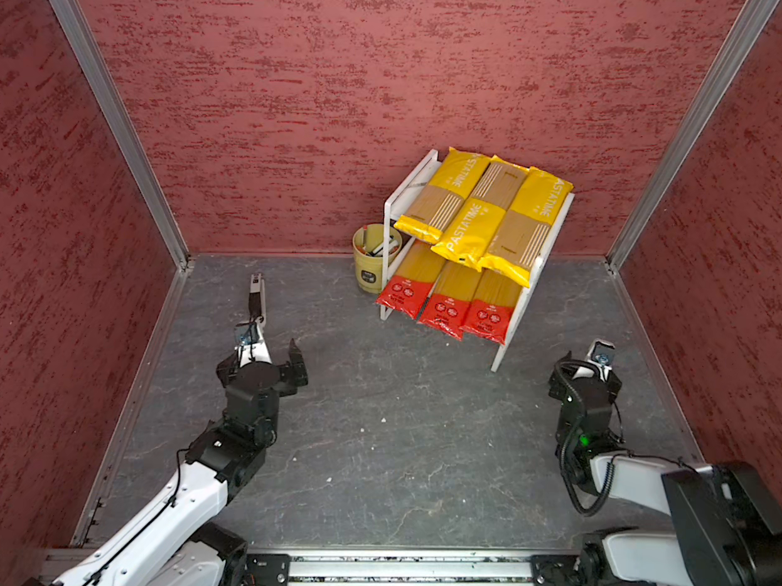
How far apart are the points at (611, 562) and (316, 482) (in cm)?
49.7
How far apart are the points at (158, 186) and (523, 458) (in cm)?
102.5
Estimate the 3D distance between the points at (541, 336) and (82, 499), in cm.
102.0
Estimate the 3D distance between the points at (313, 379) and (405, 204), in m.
0.429
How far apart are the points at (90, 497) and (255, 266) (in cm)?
62.3
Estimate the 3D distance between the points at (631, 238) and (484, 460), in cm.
73.0
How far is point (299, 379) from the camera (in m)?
0.763
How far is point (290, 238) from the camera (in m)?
1.224
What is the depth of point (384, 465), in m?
0.879
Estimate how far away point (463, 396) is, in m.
0.976
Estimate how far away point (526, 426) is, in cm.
93.7
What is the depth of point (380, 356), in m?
1.043
